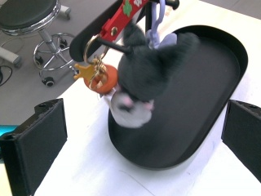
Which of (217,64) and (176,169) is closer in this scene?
(176,169)

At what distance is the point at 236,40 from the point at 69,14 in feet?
4.953

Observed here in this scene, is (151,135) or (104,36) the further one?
(151,135)

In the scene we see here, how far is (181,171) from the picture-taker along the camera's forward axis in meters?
0.257

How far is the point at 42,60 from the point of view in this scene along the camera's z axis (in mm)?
1209

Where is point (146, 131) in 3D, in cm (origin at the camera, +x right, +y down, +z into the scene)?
(2.6, 5.5, 29.0)

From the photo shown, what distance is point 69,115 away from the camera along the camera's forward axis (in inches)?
13.36

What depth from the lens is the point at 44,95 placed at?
111.2cm

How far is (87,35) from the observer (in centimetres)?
14.0

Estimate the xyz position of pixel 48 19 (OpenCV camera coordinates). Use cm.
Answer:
(-38.1, -36.5, 80.8)

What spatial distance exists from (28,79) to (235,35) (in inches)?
48.14

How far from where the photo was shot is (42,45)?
1.234 metres

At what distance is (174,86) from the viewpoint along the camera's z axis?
1.070 ft

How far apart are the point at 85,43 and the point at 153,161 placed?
7.90 inches

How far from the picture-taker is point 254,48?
37.3 cm

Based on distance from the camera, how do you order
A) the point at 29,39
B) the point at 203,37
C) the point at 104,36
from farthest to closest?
the point at 29,39 → the point at 203,37 → the point at 104,36

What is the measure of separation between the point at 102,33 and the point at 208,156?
0.229 m
